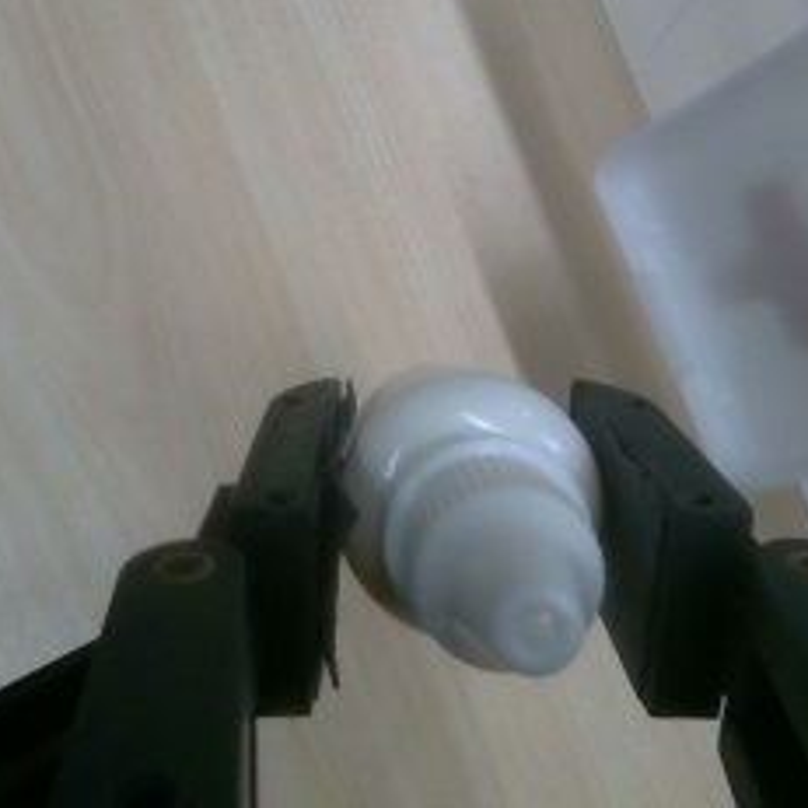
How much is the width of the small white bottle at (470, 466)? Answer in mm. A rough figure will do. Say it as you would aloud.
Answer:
Twenty-six millimetres.
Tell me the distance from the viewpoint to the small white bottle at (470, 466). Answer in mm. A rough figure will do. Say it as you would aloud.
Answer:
Eighty millimetres.
